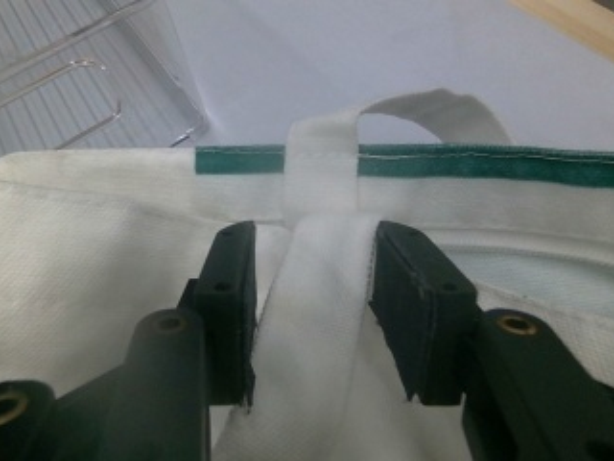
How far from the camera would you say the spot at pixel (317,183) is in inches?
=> ~4.2 in
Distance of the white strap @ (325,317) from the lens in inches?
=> ~3.6 in
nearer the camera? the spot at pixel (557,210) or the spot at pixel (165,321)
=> the spot at pixel (165,321)
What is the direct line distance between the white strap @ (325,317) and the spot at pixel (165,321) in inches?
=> ~1.4 in
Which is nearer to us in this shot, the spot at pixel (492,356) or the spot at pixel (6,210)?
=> the spot at pixel (492,356)
